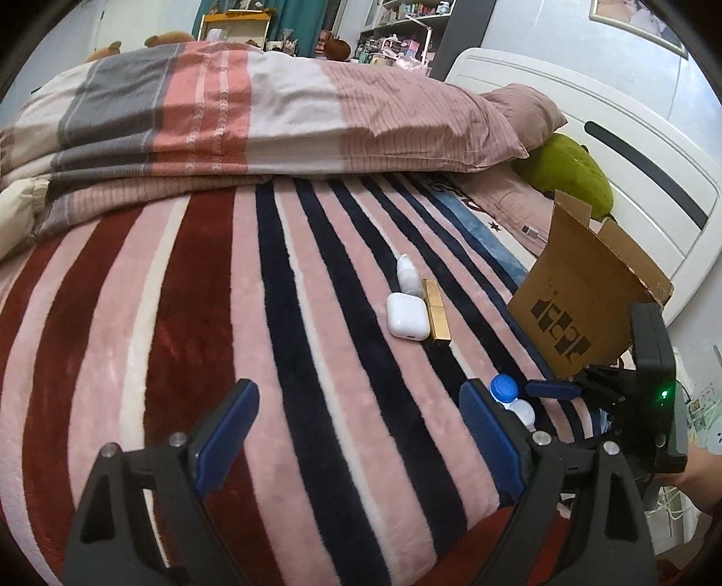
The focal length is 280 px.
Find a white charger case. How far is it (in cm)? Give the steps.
Location: (407, 314)
Endpoints: (387, 316), (428, 316)
Span in pixels = 428 - 387 = 41 px
Real span ≈ 4.1 cm
Depth = focal length × real span / span in pixels = 280 × 4.1 / 41 = 28.0 cm
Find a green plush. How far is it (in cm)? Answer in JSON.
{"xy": [560, 163], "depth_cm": 53.7}
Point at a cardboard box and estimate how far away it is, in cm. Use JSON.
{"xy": [575, 295], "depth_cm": 23.4}
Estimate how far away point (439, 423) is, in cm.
20.4
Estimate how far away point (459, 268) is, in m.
0.37
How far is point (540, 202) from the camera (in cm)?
53.8
